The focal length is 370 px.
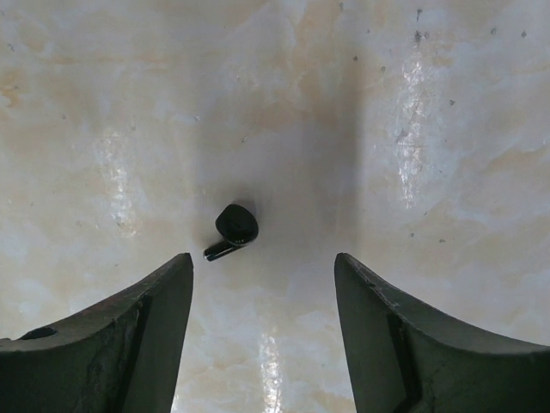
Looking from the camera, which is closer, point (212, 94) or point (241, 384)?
point (212, 94)

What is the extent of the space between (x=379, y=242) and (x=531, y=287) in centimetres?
7.1

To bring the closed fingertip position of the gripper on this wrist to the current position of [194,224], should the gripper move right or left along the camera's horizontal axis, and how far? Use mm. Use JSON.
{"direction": "left", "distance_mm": 31}

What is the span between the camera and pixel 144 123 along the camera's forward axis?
0.491ft

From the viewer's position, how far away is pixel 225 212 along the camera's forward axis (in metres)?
0.16

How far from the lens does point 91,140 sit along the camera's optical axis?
0.15 m

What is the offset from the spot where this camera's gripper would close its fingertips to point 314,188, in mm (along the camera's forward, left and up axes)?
(5, -21, 29)

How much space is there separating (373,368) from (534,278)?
0.359ft

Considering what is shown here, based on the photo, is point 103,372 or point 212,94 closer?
point 103,372

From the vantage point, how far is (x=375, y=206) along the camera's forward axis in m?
0.15

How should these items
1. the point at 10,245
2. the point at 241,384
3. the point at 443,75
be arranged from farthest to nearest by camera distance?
the point at 241,384 → the point at 10,245 → the point at 443,75

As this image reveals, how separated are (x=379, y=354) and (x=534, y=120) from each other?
0.352ft

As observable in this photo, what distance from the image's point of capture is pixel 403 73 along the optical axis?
134mm

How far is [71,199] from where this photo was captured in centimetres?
16.6

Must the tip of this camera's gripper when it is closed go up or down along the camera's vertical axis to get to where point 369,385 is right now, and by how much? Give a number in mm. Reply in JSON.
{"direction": "down", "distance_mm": 26}

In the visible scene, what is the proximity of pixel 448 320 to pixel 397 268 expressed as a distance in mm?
81

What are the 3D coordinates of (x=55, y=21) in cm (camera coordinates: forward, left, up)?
(13.8, 8.3, 6.9)

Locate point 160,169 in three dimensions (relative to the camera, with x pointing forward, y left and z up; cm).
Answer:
(15.7, 4.8, 1.6)

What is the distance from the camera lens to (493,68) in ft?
0.43

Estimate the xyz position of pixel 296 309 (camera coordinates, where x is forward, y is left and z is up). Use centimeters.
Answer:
(17.7, -1.0, -4.9)

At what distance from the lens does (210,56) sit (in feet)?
0.45

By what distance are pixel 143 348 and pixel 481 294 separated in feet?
0.48

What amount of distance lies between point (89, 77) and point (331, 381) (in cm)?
18.1

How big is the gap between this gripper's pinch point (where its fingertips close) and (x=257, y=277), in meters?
0.03

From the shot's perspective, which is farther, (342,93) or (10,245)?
(10,245)

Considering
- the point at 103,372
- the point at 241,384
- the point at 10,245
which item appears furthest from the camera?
the point at 241,384

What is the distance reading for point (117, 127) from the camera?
152 millimetres
